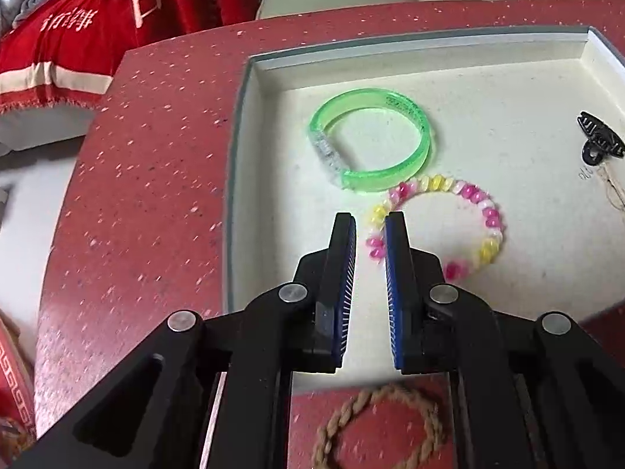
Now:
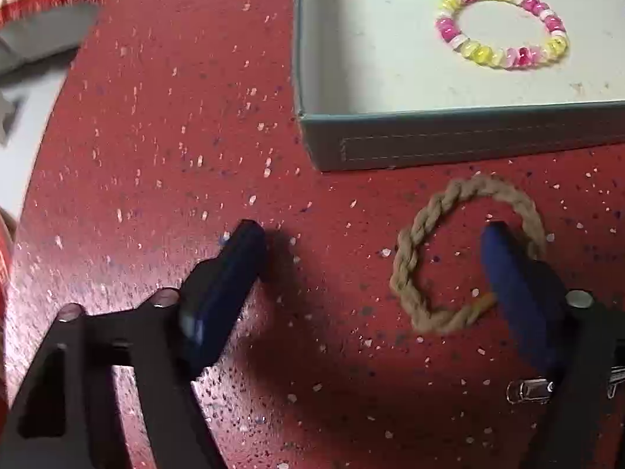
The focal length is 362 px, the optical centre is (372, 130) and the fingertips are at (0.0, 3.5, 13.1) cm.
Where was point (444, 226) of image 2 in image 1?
[356, 421]
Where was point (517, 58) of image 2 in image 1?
[445, 275]
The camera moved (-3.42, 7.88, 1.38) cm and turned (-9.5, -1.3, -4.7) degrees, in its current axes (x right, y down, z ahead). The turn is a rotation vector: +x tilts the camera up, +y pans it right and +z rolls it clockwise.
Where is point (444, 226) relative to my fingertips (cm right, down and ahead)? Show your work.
Same point in image 1: (356, 421)
Lens distortion: too large to triangulate
Estimated depth ≈ 12.7 cm
Right of the camera ≈ 2.6 cm
Down from the camera ≈ 3.5 cm
From the fingertips = (right, down, depth) - fingertips = (2.6, 3.5, 12.7) - (0.0, 3.5, 13.1) = (2.6, 0.0, -0.4) cm
Would closing now pinch that exact spot? maybe
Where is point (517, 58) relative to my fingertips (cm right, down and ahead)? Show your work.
Same point in image 1: (445, 275)
Lens distortion: too large to triangulate
Estimated depth ≈ 15.9 cm
Right of the camera ≈ 6.9 cm
Down from the camera ≈ -3.4 cm
From the fingertips = (right, down, depth) - fingertips = (6.9, -3.4, 15.9) - (0.0, 3.5, 13.1) = (6.9, -6.9, 2.8) cm
Would closing now pinch that exact spot? no
